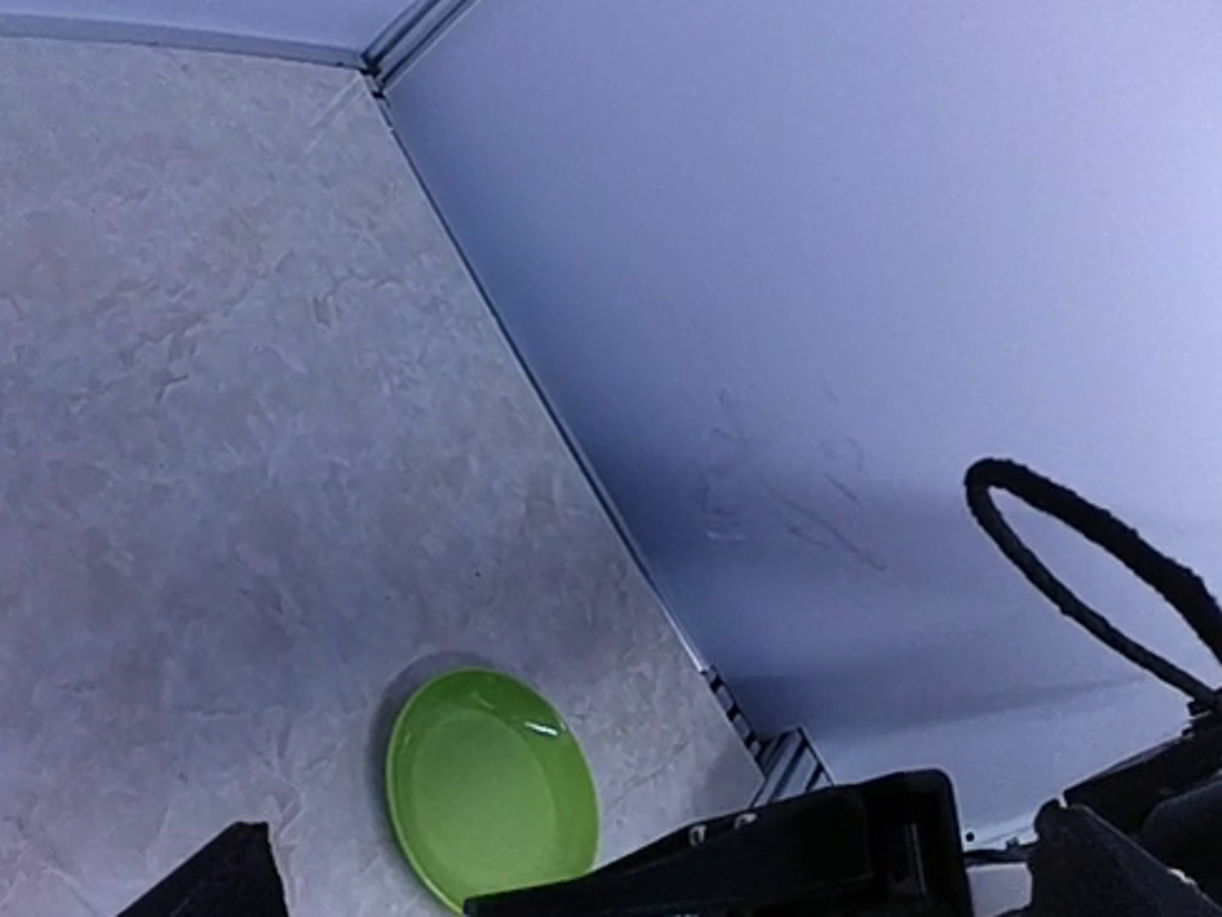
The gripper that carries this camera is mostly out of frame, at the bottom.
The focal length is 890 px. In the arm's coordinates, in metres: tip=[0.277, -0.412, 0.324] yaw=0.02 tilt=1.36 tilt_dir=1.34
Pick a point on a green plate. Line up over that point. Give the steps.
Green plate: pixel (489, 785)
Where the gripper would land: (527, 905)
Offset right in the image ≈ 0.212 m (measured in the arm's xy plane; from this camera angle, the point appears left of the landing spot)
Offset up in the image ≈ 0.164 m
Image right, in the arm's axes = (cos(yaw), sin(yaw)) = (cos(0.02), sin(0.02)) = (1.000, 0.020)
Image up, in the arm's axes = (-sin(yaw), cos(yaw)) = (-0.020, 1.000)
Move = offset right × image right + offset up × image up = 0.212 × (1.000, 0.020) + 0.164 × (-0.020, 1.000) = (0.209, 0.168) m
Goal = tip + move = (0.277, -0.412) + (0.209, 0.168) = (0.486, -0.244) m
Length of the move = √(0.209² + 0.168²) = 0.268 m
Lined up to begin with (within 0.02 m)? 0.268 ≥ 0.02, so no
